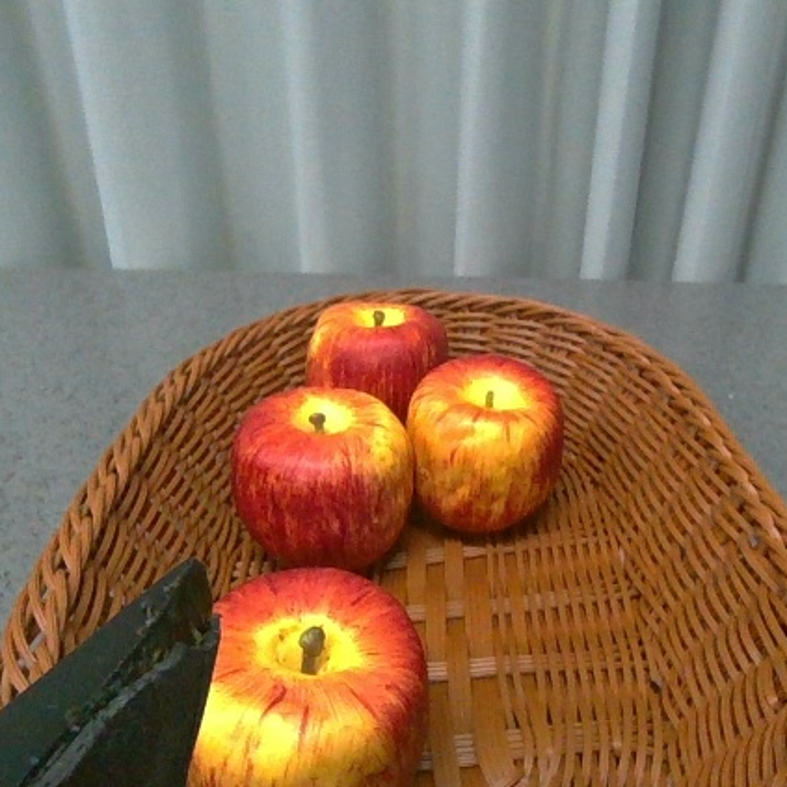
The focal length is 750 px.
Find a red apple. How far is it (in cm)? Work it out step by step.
Pixel: (320, 454)
Edges: (231, 479), (412, 479)
Apparent size = 412 - 231 = 181 px
True size ≈ 6.7 cm
Distance = focal length * true size / apparent size = 750 * 6.7 / 181 = 27.8 cm
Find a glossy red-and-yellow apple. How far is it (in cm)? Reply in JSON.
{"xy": [486, 413], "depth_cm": 29.2}
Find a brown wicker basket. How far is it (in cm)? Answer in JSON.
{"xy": [635, 693], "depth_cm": 24.9}
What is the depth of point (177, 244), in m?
0.638
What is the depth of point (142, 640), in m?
0.080
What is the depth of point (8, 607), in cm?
29.7
